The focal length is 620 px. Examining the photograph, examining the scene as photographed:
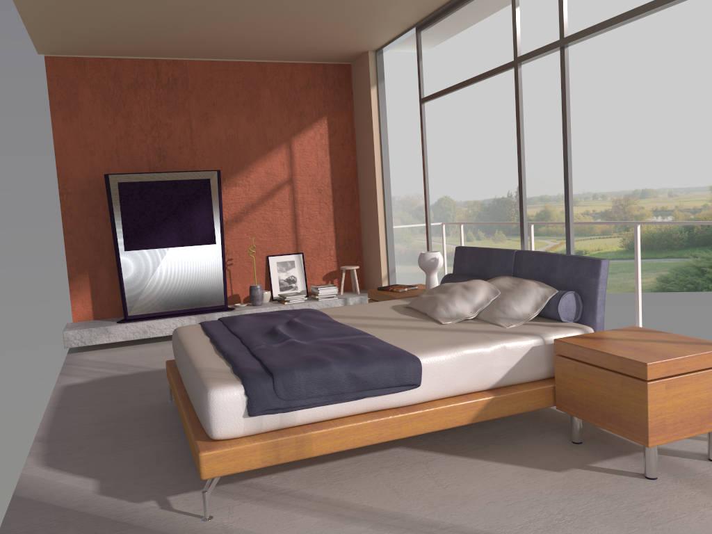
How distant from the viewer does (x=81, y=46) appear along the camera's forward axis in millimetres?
6330

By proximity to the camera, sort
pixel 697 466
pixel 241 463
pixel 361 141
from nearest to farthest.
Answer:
pixel 241 463 → pixel 697 466 → pixel 361 141

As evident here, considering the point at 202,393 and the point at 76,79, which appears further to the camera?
the point at 76,79

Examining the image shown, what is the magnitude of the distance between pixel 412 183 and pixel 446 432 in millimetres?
21336

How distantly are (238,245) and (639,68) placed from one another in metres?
19.2

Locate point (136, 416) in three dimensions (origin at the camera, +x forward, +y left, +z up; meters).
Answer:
(4.24, 1.51, -1.03)

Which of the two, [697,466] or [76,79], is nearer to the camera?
[697,466]

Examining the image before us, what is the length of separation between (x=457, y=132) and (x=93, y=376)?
2019 cm

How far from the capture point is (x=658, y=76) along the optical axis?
21.3 meters

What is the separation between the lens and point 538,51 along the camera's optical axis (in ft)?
15.0

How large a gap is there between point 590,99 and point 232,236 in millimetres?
18551

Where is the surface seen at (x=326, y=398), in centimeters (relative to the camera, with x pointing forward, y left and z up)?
(293, 14, -62)

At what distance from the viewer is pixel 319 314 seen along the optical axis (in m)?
4.41

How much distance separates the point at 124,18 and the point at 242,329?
335 cm

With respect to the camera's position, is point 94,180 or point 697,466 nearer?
point 697,466

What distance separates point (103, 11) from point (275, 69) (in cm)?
244

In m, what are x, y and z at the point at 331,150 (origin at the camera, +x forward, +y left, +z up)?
(7.76, 0.31, 1.47)

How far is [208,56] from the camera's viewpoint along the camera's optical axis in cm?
705

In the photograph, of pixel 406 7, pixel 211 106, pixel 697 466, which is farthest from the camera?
pixel 211 106

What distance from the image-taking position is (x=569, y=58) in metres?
22.1

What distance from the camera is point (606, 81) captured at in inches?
860

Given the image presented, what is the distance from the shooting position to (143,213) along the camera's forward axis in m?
6.61

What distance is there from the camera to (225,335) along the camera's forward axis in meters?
3.88
